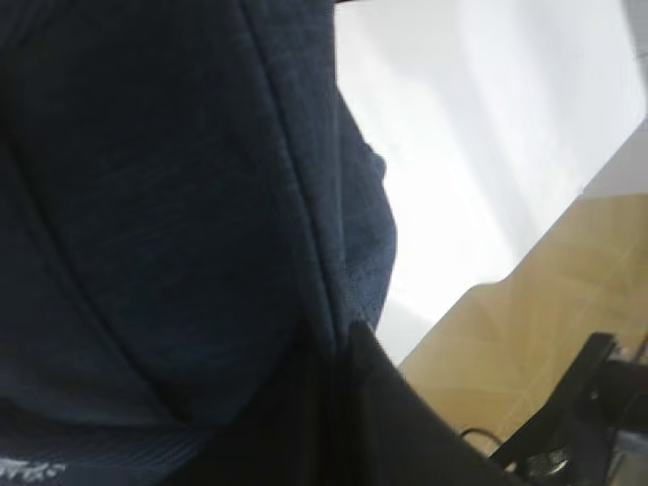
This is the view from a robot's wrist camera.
Find the distance between the spot at pixel 623,92 and the camera.
a. 2.372 m
b. 0.673 m
c. 1.263 m
b.

For this image, determine the depth of the wooden floor at 528,324.
a. 0.203 m
b. 1.808 m
c. 0.421 m
d. 0.872 m
b.

is the spot at pixel 343,378 more distant from the lens than the spot at pixel 464,396
a. No
b. Yes
a.

In this image, which is closer: the spot at pixel 398,161 or the spot at pixel 547,206?
a. the spot at pixel 547,206
b. the spot at pixel 398,161
b.

In this photo, does the spot at pixel 545,190 lie less than 1 m from the point the shot was taken from?
a. Yes
b. No
a.

